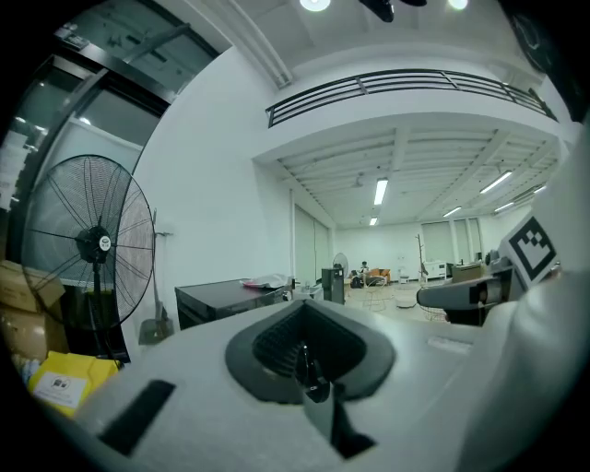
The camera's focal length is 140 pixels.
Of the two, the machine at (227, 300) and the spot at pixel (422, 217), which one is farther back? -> spot at pixel (422, 217)
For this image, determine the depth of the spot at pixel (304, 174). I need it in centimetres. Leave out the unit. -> 256.2
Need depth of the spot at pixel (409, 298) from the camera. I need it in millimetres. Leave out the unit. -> 2599
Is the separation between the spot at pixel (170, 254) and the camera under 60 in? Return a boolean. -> true
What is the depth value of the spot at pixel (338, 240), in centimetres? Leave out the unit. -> 598.1
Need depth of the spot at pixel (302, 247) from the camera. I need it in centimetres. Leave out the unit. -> 334.1
